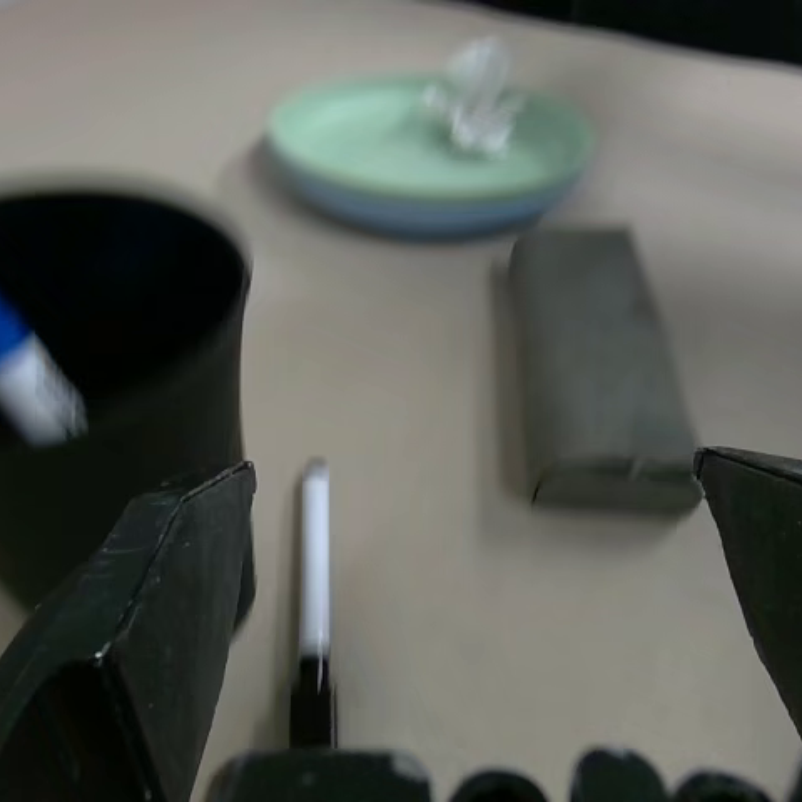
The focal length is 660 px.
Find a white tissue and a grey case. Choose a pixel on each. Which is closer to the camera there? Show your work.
White tissue: at (473, 104), depth ≈ 40.9 cm
Grey case: at (607, 426), depth ≈ 23.5 cm
Compare the depths: 23.5 < 40.9
Answer: grey case
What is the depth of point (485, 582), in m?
0.212
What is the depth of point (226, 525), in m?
0.091
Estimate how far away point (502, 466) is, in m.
0.244
